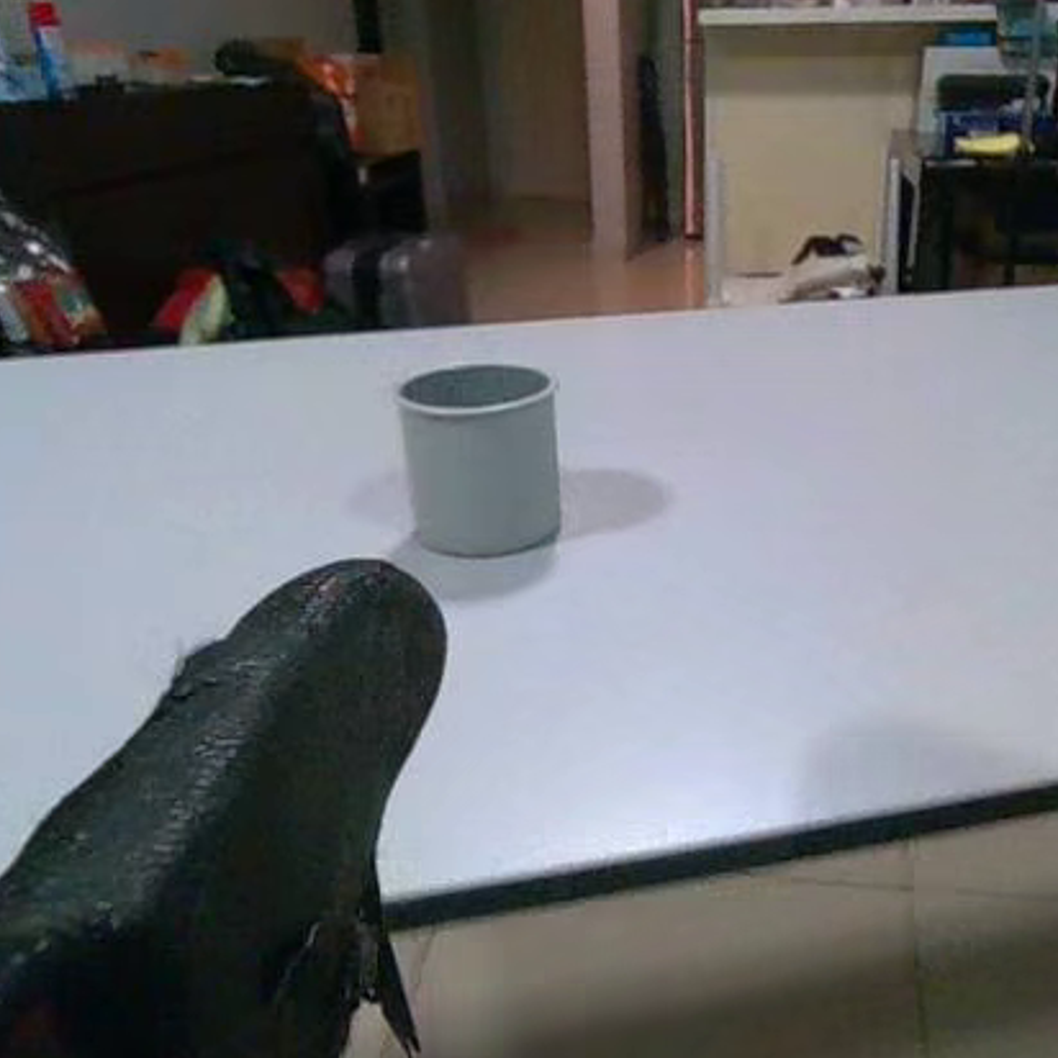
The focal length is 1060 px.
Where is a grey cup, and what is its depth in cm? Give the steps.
Position in the image: (481, 458)
Endpoints: (406, 465), (557, 455)
Size in pixels = √((557 - 406)² + (465 - 455)²) = 151 px
True size ≈ 6.8 cm
Distance from the camera = focal length × true size / size in pixels = 1060 × 6.8 / 151 = 47.7 cm
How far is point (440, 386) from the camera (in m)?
0.518
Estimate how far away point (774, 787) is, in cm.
35.0
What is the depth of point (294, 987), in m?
0.068
